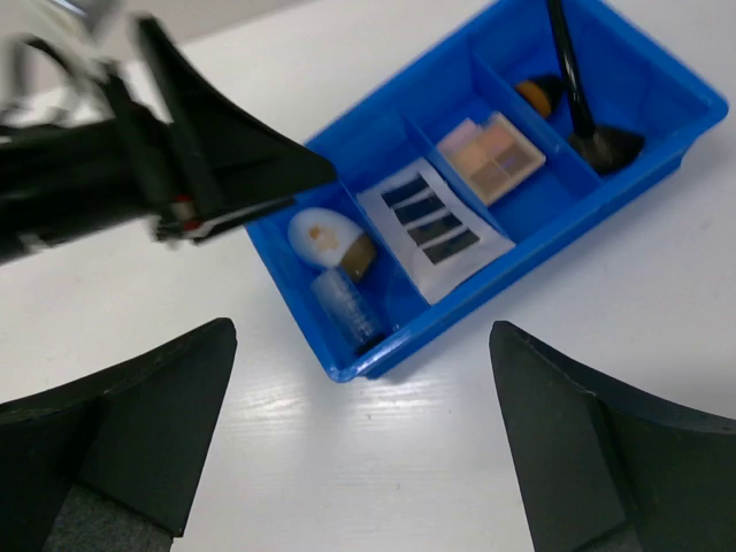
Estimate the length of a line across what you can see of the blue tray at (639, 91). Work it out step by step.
Actual span: about 34.5 cm
Edge pixels: (283, 296), (650, 41)
Span in the image = sqrt((650 - 283)^2 + (296 - 41)^2) = 447 px
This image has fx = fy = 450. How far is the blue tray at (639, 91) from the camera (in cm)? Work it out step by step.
Distance = focal length * actual span / span in the image = 450 * 34.5 / 447 = 34.7 cm
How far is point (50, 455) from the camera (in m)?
0.07
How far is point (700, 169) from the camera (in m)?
0.38
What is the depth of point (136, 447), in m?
0.09
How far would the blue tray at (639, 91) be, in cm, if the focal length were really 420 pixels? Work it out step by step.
Distance = focal length * actual span / span in the image = 420 * 34.5 / 447 = 32.4 cm
